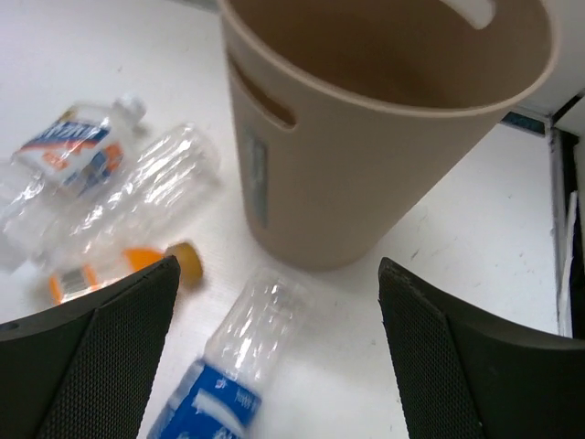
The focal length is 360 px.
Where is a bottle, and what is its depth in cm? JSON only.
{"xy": [216, 401], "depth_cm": 25.4}
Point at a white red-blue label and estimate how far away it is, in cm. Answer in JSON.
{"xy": [76, 153], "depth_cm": 33.3}
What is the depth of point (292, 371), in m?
0.328
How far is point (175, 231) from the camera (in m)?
0.375
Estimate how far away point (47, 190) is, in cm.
37.6
